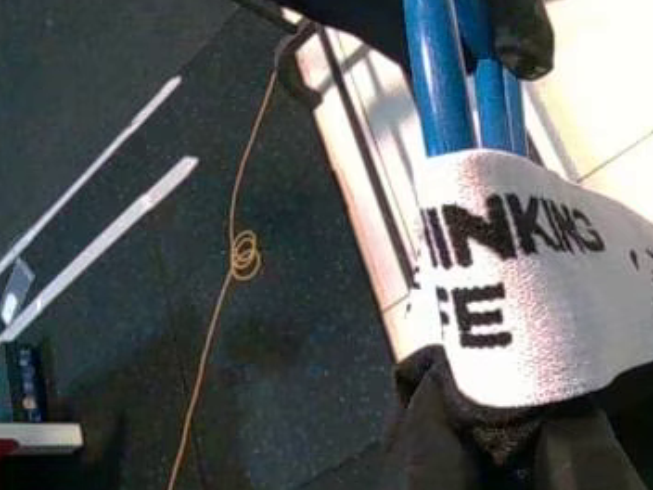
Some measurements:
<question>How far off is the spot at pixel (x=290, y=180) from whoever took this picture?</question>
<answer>Roughly 1.287 meters from the viewpoint.</answer>
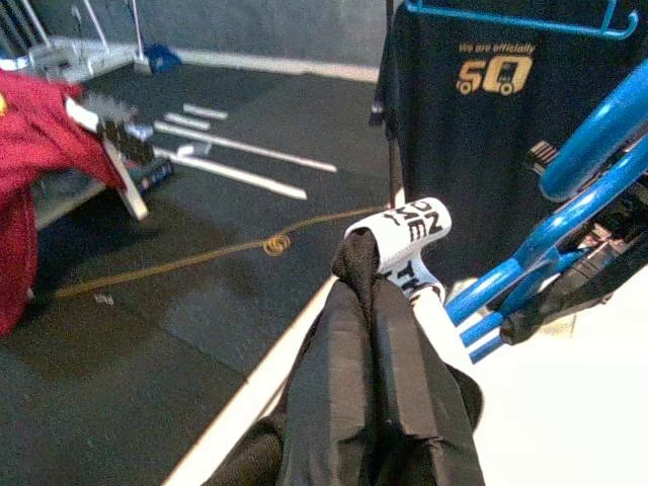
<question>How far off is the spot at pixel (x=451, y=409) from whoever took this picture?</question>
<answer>Roughly 0.062 meters from the viewpoint.</answer>
